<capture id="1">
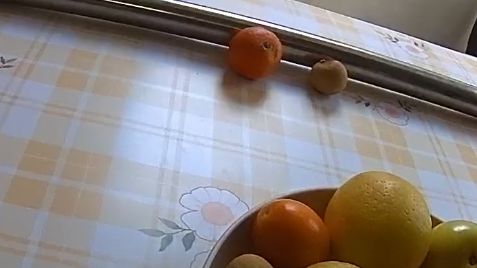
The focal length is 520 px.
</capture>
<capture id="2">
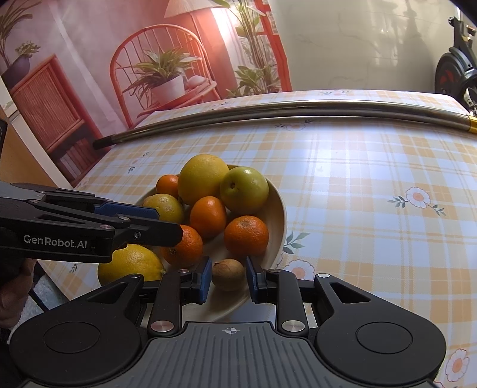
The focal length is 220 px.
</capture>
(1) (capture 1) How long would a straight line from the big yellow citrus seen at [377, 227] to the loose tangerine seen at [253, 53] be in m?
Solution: roughly 0.179m
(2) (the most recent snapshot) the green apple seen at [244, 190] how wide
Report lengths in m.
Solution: 0.047m or so.
